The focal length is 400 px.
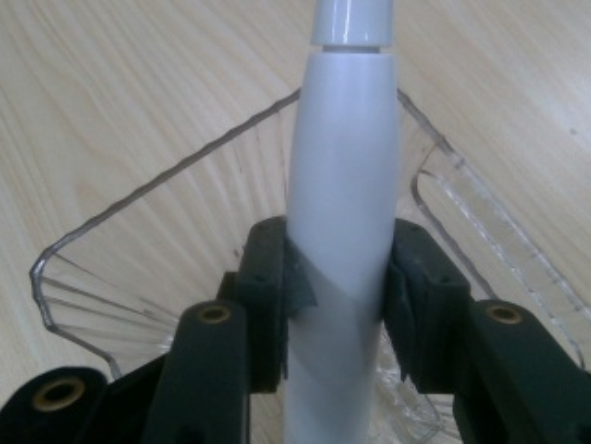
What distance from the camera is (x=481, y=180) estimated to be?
0.211 metres

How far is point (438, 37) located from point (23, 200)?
0.824 ft

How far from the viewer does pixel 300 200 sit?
8.7 cm

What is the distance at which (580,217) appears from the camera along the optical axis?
205mm

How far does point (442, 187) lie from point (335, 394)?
147 mm

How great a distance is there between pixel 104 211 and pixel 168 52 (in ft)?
0.340

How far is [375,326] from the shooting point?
0.094 m

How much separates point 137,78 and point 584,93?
0.259 meters

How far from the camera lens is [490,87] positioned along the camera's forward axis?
231mm

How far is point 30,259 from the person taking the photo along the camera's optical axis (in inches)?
7.62

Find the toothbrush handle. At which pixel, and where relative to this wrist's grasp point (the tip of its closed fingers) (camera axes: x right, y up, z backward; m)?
[342, 185], offset (0.000, 0.014, 0.030)

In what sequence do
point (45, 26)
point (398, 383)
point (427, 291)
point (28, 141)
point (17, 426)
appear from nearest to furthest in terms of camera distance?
point (17, 426) < point (427, 291) < point (398, 383) < point (28, 141) < point (45, 26)

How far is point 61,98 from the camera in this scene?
0.737ft

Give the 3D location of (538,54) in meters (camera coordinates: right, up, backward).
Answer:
(0.147, 0.101, -0.240)

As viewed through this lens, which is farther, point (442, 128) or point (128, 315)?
point (442, 128)

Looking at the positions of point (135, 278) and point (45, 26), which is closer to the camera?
point (135, 278)

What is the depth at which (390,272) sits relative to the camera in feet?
0.296

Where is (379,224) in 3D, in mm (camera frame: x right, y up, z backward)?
(18, -1, -86)
